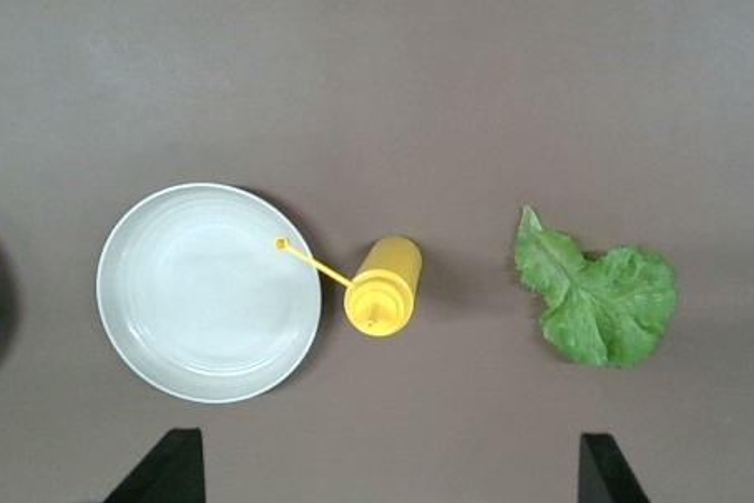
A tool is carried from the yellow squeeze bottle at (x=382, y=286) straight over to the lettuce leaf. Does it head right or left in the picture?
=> right
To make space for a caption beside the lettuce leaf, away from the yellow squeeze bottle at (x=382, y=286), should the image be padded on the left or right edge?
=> right
